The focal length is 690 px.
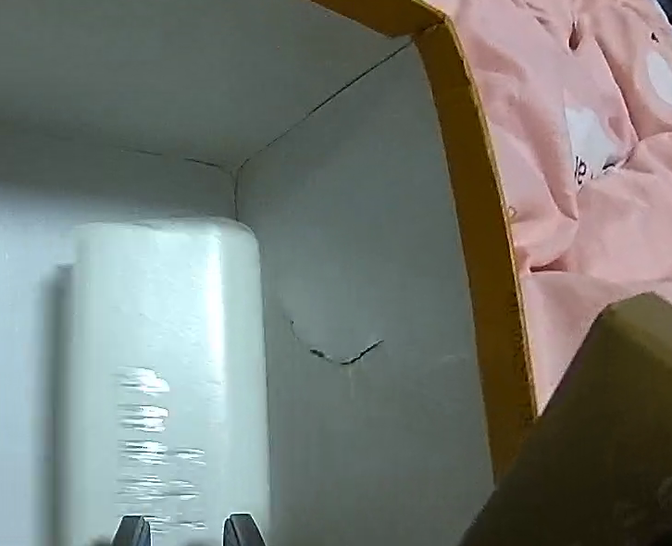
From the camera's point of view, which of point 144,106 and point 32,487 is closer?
point 32,487

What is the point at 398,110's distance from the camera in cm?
20.7

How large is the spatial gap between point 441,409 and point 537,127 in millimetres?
294

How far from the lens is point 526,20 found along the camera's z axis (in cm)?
56.7

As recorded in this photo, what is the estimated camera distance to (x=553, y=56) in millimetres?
526

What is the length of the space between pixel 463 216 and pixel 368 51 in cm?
6.0

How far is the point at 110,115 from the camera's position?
216 millimetres

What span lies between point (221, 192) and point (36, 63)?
0.311ft

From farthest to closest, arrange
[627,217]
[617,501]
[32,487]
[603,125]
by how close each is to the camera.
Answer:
[603,125], [627,217], [32,487], [617,501]

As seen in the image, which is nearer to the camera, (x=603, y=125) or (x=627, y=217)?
(x=627, y=217)

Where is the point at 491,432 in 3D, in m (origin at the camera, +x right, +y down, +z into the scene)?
(0.040, 0.039, 0.170)

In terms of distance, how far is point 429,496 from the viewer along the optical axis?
0.595 ft

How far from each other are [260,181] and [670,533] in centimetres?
19.5

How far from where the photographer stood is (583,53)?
0.613 meters

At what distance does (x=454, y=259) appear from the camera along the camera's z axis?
18.7 cm

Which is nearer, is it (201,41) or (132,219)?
(201,41)

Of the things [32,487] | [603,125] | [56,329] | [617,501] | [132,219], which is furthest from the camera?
[603,125]

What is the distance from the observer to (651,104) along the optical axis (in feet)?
1.976

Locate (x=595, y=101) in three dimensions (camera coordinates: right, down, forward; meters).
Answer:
(0.221, -0.146, 0.539)

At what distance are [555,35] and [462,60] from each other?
18.55 inches

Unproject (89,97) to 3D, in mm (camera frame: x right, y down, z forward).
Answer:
(-76, -57, 205)

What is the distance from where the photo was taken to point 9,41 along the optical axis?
170 millimetres

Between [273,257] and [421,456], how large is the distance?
9.2 cm
